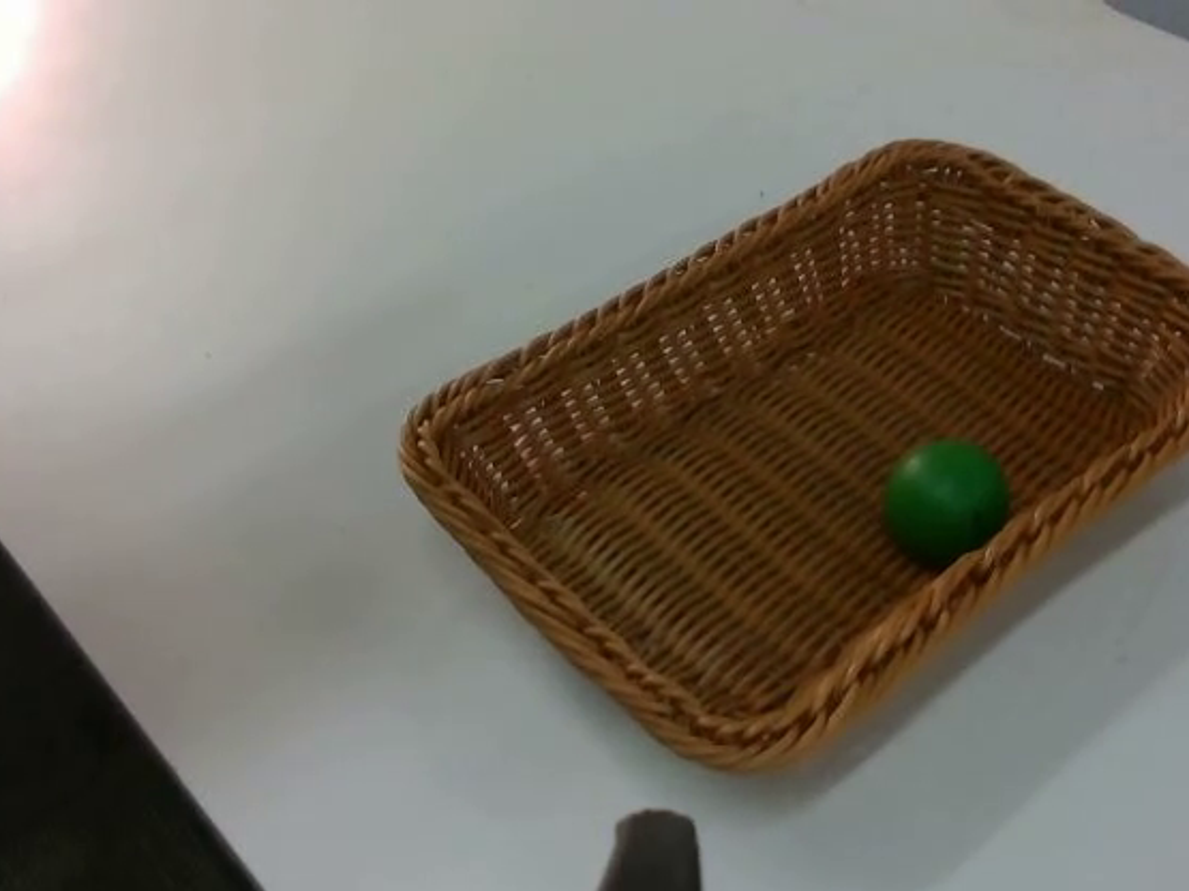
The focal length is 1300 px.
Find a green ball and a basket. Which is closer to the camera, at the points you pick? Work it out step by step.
Green ball: pixel (950, 491), depth ≈ 46.3 cm
Basket: pixel (663, 472), depth ≈ 52.7 cm
Compare the depths: 46.3 < 52.7
Closer to the camera: green ball
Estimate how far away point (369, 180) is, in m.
0.68
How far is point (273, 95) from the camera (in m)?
0.74
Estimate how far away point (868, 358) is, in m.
0.57
